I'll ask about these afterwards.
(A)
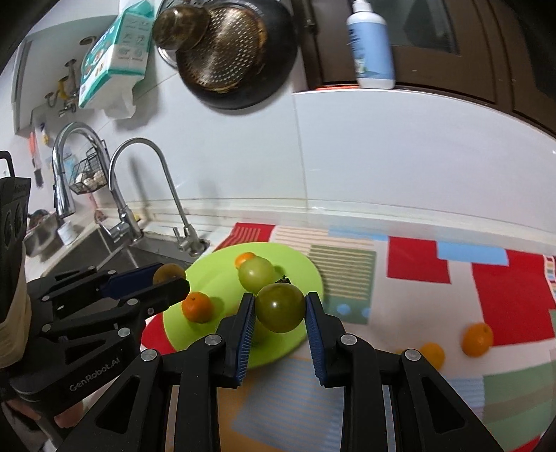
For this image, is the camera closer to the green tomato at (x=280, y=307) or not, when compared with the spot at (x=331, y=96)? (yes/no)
Yes
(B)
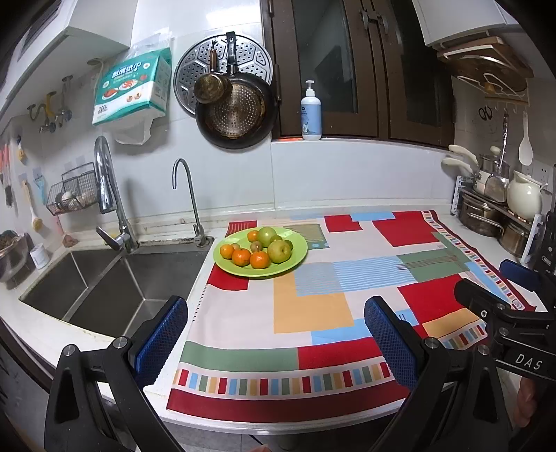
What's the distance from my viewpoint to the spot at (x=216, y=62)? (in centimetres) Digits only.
46.0
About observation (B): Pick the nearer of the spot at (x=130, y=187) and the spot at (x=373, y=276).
spot at (x=373, y=276)
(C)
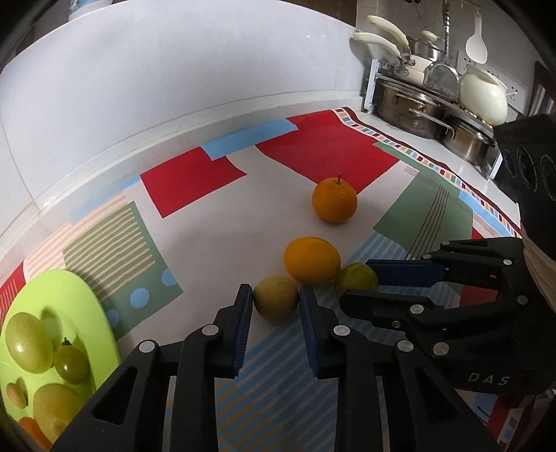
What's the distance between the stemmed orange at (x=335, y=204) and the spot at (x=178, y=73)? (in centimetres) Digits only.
24.1
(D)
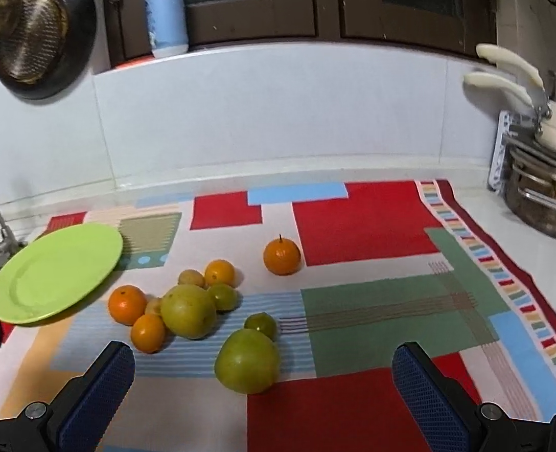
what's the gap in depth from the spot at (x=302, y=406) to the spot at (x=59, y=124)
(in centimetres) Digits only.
22.5
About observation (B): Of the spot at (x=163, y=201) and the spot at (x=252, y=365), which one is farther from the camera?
spot at (x=163, y=201)
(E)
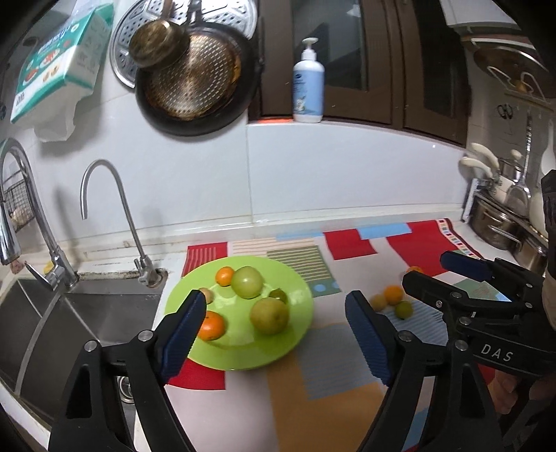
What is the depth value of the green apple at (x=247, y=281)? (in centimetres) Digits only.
30.3
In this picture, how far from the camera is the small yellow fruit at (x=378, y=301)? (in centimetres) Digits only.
28.4
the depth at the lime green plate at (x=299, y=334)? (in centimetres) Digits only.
24.9
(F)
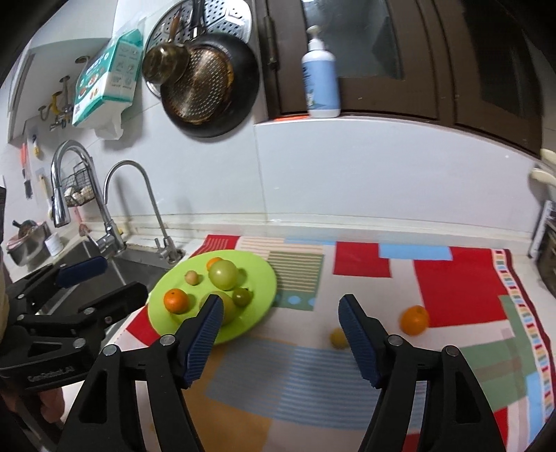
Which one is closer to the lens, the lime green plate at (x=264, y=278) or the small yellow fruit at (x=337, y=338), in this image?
small yellow fruit
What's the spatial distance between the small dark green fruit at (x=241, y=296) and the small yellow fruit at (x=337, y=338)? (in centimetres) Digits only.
14.7
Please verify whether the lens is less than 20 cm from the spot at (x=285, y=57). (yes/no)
No
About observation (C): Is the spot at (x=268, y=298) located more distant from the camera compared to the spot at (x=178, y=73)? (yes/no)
No
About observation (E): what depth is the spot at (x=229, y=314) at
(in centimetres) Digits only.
29.5
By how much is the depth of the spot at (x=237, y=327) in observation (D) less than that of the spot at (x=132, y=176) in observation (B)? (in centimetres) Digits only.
32.2
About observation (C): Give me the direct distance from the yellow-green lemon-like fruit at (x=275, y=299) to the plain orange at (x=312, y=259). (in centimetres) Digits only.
3.3
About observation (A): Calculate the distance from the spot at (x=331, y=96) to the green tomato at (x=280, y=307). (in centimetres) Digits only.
29.7
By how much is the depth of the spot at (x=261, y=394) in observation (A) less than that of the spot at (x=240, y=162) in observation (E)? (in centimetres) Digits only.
21.9
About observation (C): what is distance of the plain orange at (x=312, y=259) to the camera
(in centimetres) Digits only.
12.7
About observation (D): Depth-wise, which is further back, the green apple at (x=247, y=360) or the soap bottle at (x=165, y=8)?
soap bottle
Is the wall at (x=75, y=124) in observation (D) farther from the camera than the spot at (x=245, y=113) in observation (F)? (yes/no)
Yes
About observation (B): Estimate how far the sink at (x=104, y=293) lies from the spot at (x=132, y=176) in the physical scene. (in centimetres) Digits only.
39.1
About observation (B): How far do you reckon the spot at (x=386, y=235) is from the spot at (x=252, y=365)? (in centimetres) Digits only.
49.0
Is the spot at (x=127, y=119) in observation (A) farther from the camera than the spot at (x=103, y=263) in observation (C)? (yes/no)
Yes
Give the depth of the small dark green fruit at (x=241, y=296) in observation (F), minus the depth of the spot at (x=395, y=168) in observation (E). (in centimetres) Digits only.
-13.9
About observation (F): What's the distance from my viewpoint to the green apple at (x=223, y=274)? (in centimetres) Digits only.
32.1
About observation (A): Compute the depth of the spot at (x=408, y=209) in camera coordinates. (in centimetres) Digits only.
31.5
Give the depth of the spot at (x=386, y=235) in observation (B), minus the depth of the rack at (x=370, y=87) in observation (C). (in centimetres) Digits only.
13.1
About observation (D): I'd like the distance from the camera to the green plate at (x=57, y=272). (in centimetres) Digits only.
35.2
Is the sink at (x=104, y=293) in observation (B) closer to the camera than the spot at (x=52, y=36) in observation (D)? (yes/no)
No
